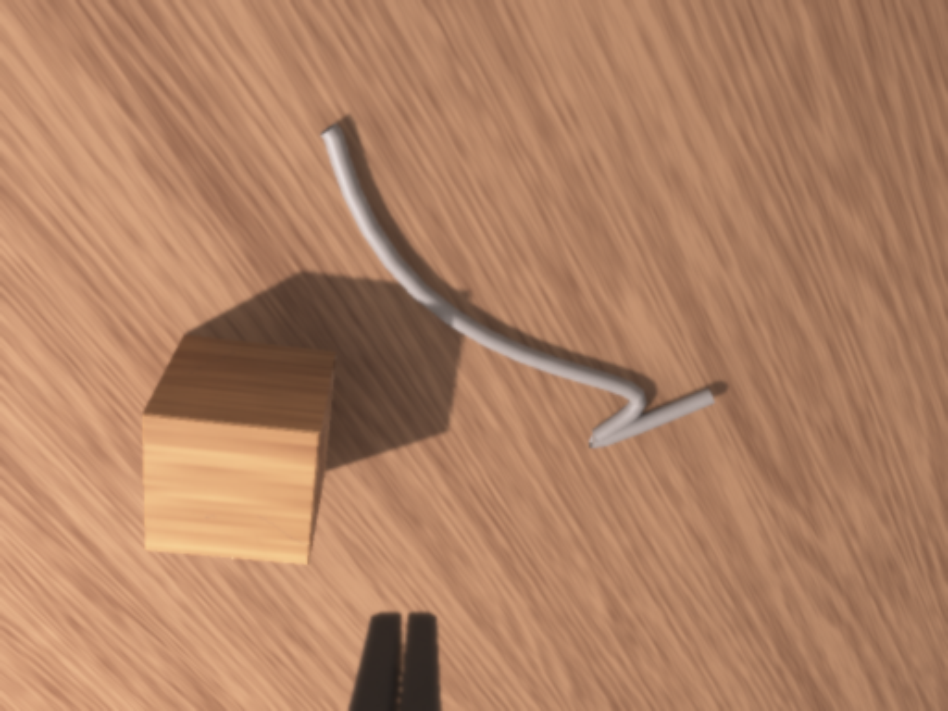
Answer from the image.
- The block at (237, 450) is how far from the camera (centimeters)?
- About 24.8 centimetres
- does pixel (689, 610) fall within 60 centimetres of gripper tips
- Yes
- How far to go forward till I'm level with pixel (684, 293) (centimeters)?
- About 16.4 centimetres
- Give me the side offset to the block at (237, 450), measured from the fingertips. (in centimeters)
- Left: 5.5 centimetres
